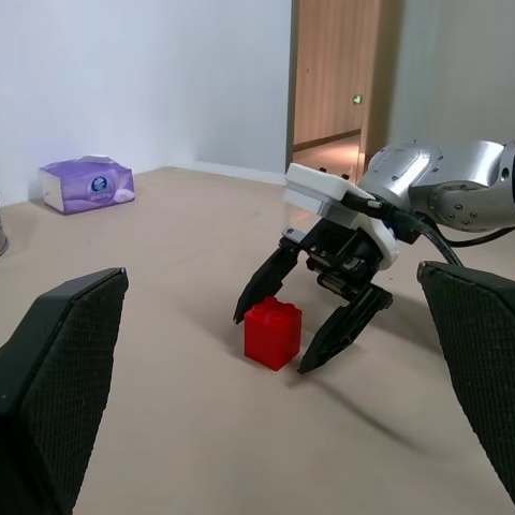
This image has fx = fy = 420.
Not the length, the width: how wide is the red cube? Use a full sentence.
Answer: The red cube measures 3.9 cm across.
What's the camera's distance to the red cube? Use a full sentence.
Answer: The depth of the red cube is 29.3 cm.
